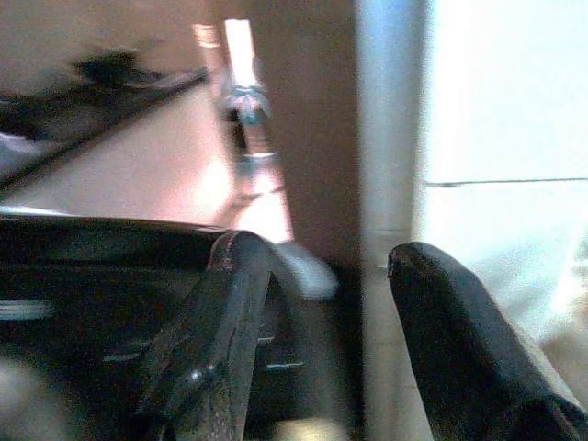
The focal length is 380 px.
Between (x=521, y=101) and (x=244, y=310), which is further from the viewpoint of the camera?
(x=521, y=101)

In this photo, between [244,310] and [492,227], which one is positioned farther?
[492,227]

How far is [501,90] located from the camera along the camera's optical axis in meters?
0.258

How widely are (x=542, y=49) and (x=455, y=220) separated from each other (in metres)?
0.142

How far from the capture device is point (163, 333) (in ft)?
0.217

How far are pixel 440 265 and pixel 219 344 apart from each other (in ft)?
0.157

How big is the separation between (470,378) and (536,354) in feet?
0.038

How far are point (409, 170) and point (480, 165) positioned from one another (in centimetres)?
5.5

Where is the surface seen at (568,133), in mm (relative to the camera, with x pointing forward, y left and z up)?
(272, -197, 63)

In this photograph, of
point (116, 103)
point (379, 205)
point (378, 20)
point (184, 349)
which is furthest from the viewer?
point (116, 103)

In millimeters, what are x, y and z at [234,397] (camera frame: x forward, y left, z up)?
(65, 11, -31)

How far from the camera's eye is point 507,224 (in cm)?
32.4

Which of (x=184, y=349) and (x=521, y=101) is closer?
(x=184, y=349)

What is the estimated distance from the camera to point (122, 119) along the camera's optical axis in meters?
0.904

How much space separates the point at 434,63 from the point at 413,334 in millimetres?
219

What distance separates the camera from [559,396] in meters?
0.055

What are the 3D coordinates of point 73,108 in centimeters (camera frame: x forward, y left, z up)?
(85.5, 51.3, 25.4)

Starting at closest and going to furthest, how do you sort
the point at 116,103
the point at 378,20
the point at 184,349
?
the point at 184,349, the point at 378,20, the point at 116,103

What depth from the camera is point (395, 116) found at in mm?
272

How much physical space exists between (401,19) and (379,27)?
0.014 metres

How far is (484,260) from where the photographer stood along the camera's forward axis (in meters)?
0.351

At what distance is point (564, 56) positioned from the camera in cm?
24.2

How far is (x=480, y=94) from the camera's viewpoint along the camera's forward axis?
0.853 ft
